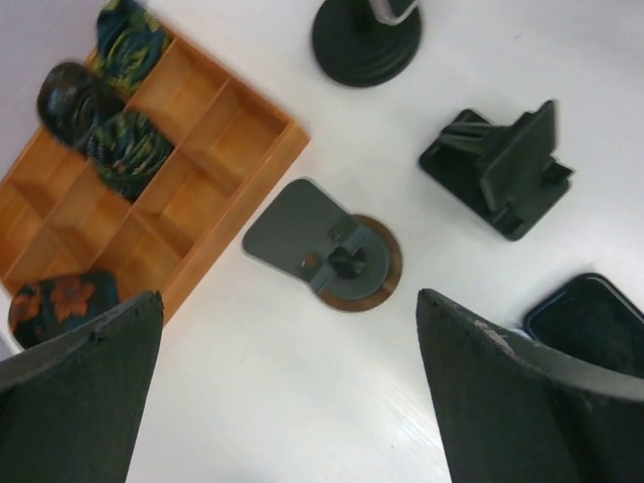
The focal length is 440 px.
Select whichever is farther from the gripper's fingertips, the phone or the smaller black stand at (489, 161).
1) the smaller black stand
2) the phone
2)
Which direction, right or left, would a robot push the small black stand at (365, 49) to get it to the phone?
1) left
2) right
2)
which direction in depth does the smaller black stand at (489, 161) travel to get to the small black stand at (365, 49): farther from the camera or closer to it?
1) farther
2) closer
1)
